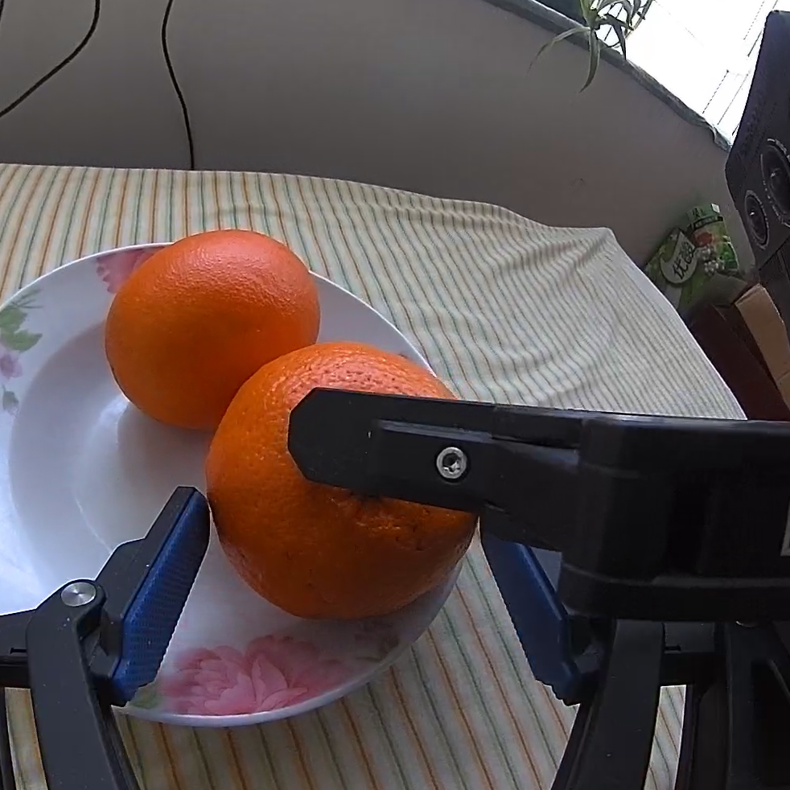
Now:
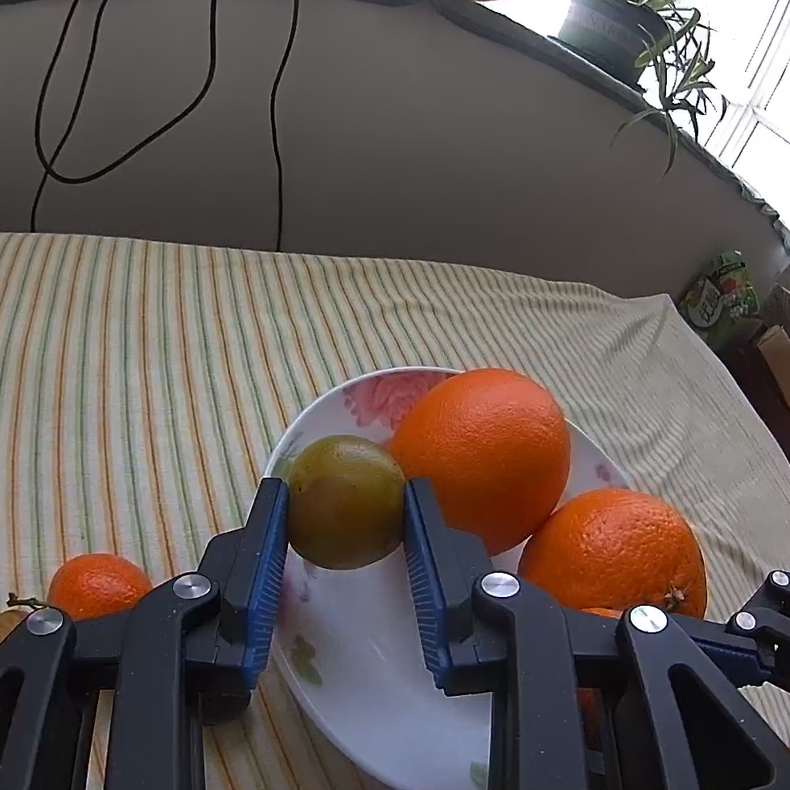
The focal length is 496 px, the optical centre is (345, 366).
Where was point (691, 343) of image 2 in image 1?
[629, 276]
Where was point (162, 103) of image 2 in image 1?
[63, 50]
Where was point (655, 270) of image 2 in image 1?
[617, 217]
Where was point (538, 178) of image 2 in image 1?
[462, 108]
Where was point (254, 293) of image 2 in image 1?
[94, 200]
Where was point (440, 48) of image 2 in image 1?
out of view
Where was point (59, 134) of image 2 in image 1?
out of view
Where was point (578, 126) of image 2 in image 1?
[504, 54]
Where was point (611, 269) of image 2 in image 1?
[563, 212]
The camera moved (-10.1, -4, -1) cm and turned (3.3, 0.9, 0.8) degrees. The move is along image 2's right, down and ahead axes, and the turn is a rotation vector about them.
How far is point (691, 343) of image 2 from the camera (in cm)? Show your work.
Same point in image 1: (629, 276)
Lens distortion: too large to triangulate
Depth by eye ~ 42.0 cm
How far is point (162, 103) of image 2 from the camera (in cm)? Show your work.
Same point in image 1: (63, 50)
Lens distortion: too large to triangulate
Depth by eye ~ 31.6 cm
